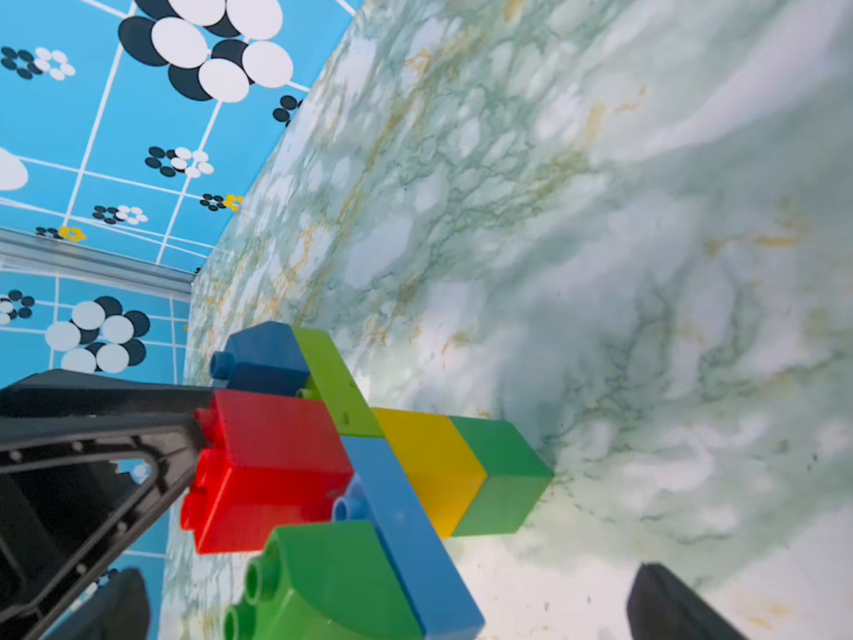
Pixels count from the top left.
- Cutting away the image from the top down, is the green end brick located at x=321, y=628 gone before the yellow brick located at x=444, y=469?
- no
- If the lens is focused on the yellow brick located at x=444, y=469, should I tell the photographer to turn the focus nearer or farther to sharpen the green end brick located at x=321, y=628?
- nearer
